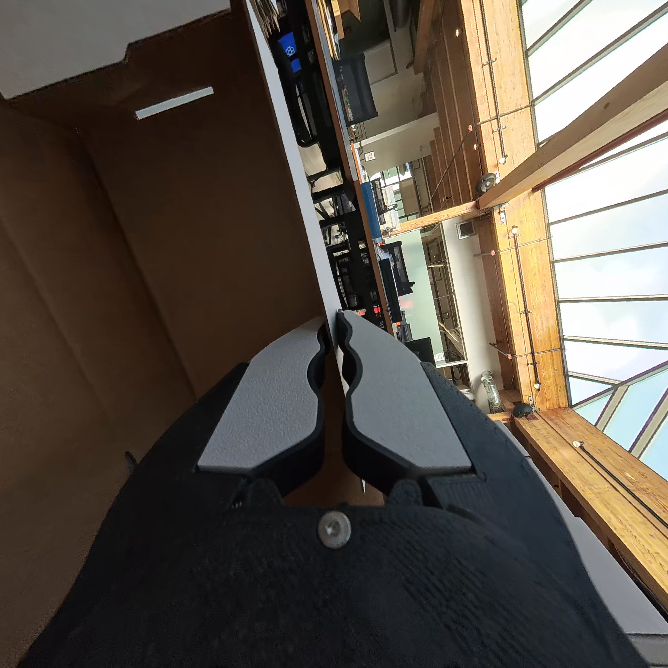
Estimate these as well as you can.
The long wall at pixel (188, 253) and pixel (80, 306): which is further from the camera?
long wall at pixel (188, 253)
